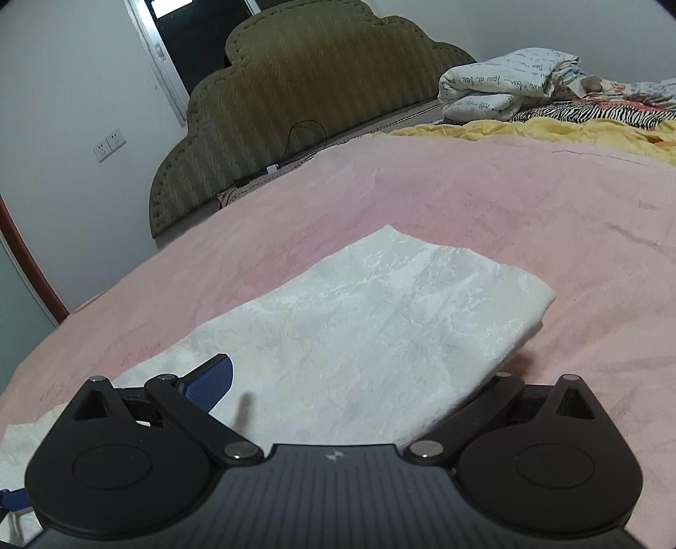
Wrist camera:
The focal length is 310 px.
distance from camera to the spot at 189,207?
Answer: ~57.1 in
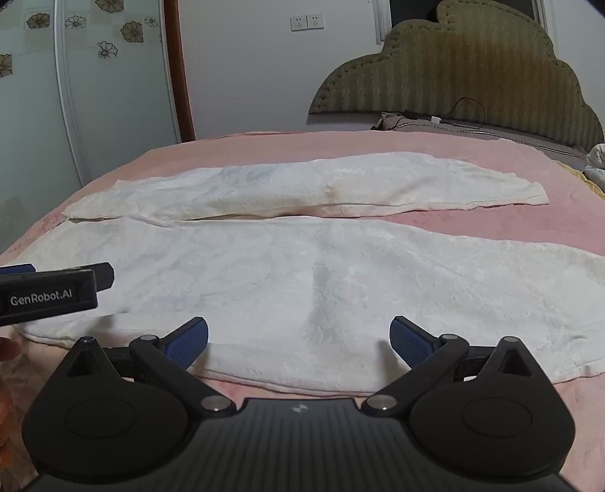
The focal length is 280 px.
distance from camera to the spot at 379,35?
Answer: ~48.2 in
